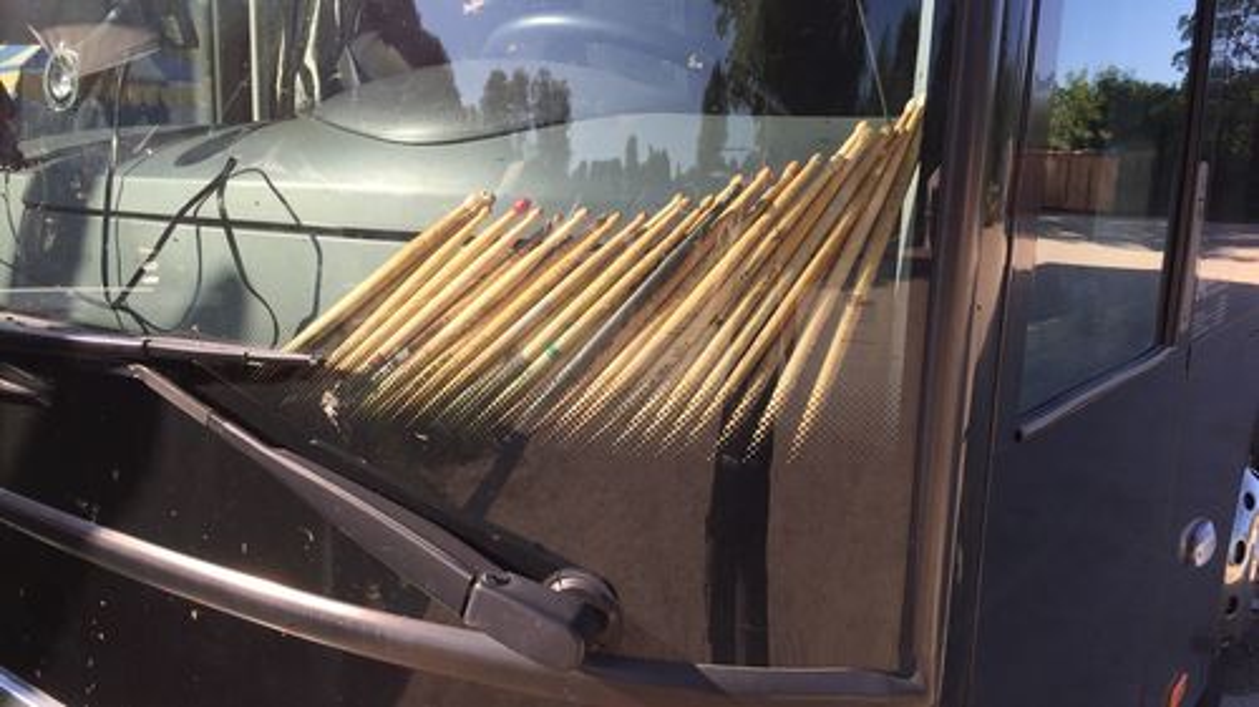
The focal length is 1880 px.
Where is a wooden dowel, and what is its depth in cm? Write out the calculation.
Location: (854, 303)
Opposite edges: (794, 456), (920, 104)
Apparent size = sqrt((920 - 794)^2 + (456 - 104)^2) = 374 px
True size: about 36.4 cm
Depth = focal length * true size / apparent size = 1880 * 36.4 / 374 = 183.0 cm
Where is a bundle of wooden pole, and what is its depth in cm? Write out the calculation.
Location: (633, 308)
Opposite edges: (290, 348), (885, 252)
Apparent size = sqrt((885 - 290)^2 + (348 - 252)^2) = 603 px
True size: about 60.5 cm
Depth = focal length * true size / apparent size = 1880 * 60.5 / 603 = 188.6 cm
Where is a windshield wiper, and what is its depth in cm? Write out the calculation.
Location: (426, 552)
Opposite edges: (119, 371), (603, 642)
Apparent size = sqrt((603 - 119)^2 + (642 - 371)^2) = 555 px
True size: about 55.0 cm
Depth = focal length * true size / apparent size = 1880 * 55.0 / 555 = 186.3 cm
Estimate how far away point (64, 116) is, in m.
2.325
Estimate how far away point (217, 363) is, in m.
2.039
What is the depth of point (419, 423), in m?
2.000
